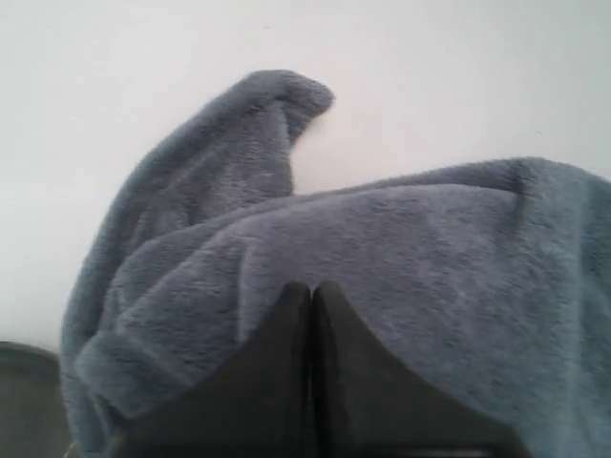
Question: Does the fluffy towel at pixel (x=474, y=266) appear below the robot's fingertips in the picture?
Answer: No.

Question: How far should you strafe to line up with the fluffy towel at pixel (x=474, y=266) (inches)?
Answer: Roughly 2.5 inches to the right for the fluffy towel at pixel (x=474, y=266).

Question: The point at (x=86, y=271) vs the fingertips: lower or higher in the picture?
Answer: In the picture, the point at (x=86, y=271) appears higher than the fingertips.

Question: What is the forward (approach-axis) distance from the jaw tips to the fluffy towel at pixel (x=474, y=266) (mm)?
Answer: 61 millimetres from the fingertips.

